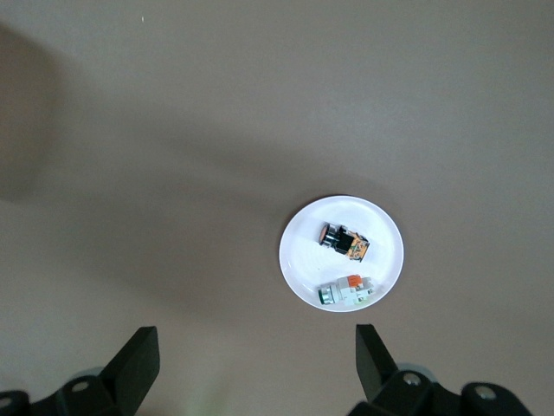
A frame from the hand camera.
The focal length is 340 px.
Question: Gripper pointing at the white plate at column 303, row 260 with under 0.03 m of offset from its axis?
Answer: No.

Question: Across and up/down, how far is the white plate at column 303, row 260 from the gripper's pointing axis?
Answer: Right 52 mm; down 61 mm.

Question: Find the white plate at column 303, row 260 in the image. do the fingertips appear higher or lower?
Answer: Lower.

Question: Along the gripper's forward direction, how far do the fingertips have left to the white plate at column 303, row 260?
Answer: Approx. 352 mm.

